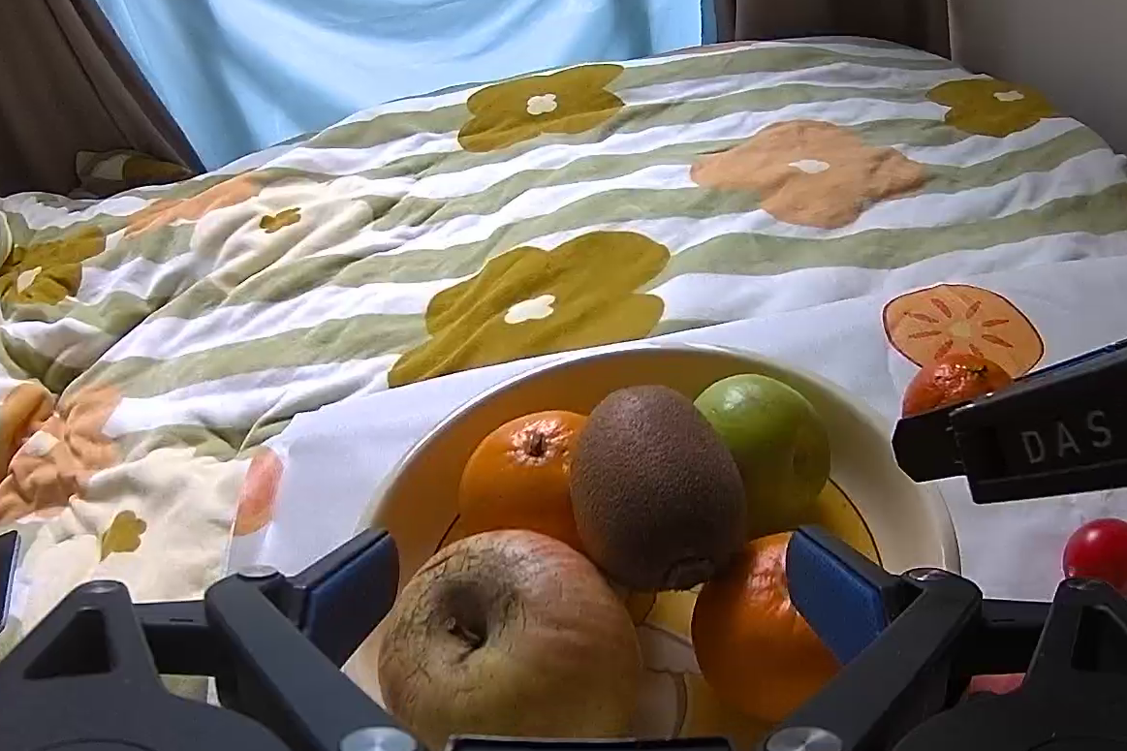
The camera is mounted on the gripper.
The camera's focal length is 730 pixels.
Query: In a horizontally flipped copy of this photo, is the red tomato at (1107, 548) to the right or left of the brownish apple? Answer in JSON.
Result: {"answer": "left"}
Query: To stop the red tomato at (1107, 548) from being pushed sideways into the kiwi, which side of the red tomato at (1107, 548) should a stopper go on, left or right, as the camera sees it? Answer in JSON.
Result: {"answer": "left"}
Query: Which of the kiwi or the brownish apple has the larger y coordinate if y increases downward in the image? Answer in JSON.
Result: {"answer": "the brownish apple"}
